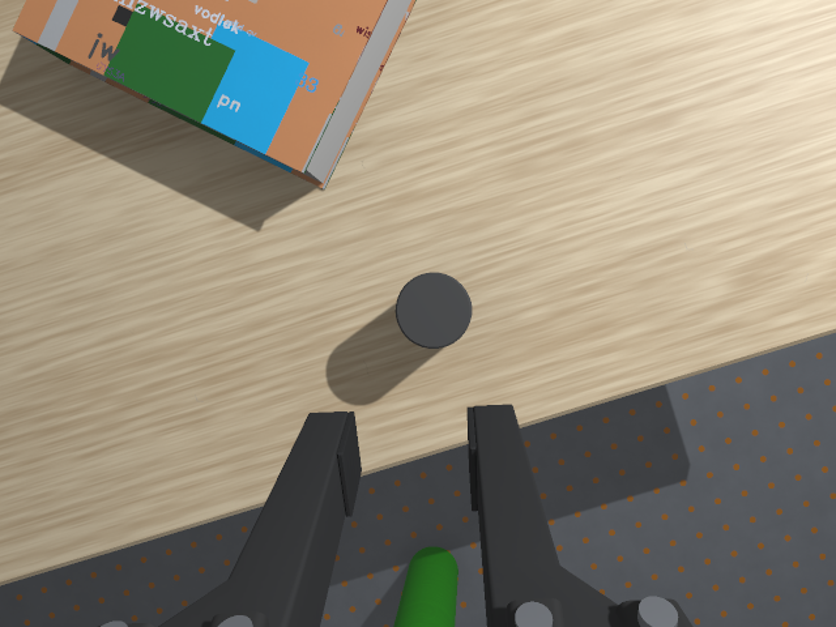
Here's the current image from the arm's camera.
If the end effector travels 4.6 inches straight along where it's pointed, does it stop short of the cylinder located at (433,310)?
No
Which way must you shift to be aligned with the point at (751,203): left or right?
Right, as far as I can tell.
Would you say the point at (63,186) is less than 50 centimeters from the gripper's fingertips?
Yes
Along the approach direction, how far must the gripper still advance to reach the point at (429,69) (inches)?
6.1 inches along the approach axis.
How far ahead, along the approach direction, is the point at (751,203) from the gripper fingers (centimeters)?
Roughly 12.7 centimeters.
